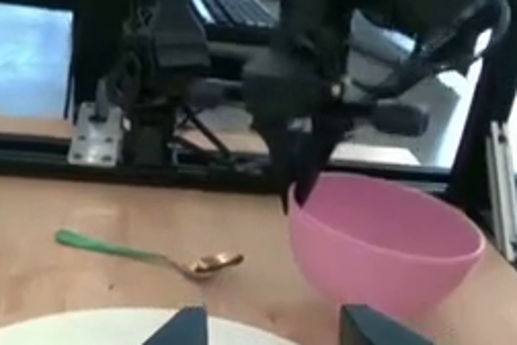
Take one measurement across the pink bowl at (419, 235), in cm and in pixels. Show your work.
True size: about 13.7 cm
Edges: (288, 221), (471, 270)
Size in pixels = sqrt((471 - 288)^2 + (270 - 221)^2) = 189 px
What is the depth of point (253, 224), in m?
0.66
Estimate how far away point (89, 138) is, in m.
0.73
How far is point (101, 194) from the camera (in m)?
0.68
